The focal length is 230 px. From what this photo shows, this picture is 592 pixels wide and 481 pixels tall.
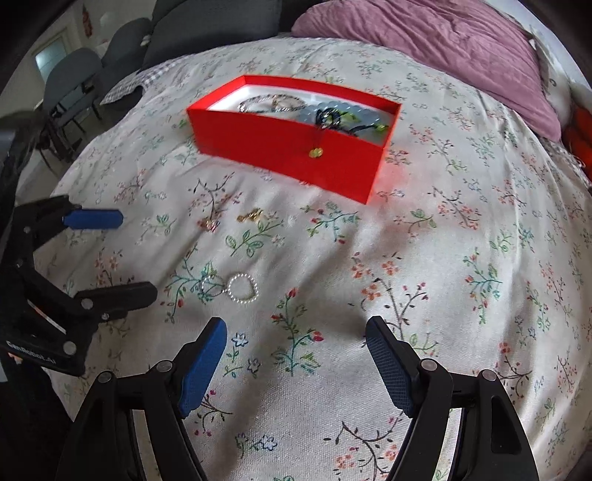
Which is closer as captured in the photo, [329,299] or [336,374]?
[336,374]

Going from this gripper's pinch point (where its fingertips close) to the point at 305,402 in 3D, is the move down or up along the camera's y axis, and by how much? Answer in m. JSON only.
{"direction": "down", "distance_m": 0.039}

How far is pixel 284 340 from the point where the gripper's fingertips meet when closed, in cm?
1.3

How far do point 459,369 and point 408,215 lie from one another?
0.389ft

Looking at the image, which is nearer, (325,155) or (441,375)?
(441,375)

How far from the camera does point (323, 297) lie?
13.5 centimetres

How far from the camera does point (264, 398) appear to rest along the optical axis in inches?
4.21

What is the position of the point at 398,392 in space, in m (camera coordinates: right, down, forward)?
(0.039, 0.050, 0.070)

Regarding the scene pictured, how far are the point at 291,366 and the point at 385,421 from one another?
0.06 metres

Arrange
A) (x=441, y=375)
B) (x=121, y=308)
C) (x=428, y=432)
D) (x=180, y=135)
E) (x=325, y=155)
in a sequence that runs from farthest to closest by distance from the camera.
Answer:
(x=180, y=135)
(x=325, y=155)
(x=121, y=308)
(x=441, y=375)
(x=428, y=432)

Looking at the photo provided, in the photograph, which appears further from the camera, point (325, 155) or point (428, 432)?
point (325, 155)

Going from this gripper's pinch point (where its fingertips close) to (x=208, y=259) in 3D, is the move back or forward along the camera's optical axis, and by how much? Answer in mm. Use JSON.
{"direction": "forward", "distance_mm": 24}

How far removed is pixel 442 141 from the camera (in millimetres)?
202

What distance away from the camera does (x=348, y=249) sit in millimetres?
148

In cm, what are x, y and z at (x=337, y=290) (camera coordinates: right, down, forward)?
(2.5, 1.8, 13.5)

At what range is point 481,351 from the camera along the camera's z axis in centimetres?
10.9

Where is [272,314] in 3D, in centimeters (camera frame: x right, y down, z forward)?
(-1.5, 3.2, 13.4)

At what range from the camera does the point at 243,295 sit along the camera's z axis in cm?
14.1

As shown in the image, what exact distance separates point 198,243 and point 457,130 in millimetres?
335

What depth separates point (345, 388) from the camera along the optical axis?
0.11 meters

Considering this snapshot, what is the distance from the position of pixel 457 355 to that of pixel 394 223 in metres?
0.10

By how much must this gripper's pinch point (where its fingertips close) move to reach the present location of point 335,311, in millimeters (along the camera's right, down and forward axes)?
(21, -7, 0)

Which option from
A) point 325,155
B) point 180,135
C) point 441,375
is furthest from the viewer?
point 180,135

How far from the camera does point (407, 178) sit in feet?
0.59

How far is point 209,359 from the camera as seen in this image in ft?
0.28

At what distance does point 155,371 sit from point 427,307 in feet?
0.49

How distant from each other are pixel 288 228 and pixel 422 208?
110 mm
